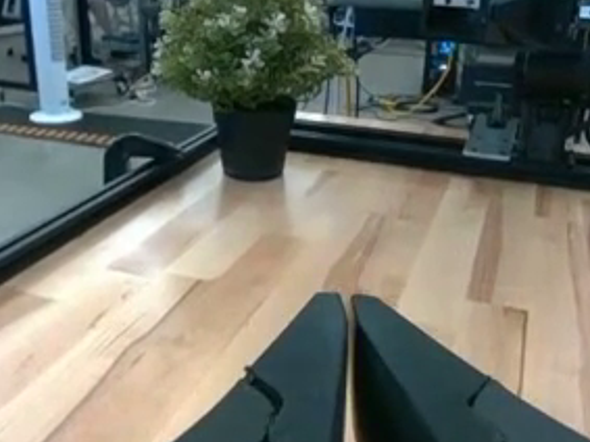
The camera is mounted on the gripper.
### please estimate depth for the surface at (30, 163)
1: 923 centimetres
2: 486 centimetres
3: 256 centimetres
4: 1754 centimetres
3

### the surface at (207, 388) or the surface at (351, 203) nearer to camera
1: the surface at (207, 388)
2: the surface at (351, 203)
1

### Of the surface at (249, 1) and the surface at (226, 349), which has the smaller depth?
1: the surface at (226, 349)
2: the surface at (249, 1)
1

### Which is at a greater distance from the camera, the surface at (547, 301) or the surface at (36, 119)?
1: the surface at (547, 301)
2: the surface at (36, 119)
2

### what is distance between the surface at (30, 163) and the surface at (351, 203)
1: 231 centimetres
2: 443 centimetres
1

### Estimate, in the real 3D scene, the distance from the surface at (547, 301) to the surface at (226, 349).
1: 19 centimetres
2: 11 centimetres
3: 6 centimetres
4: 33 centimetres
1

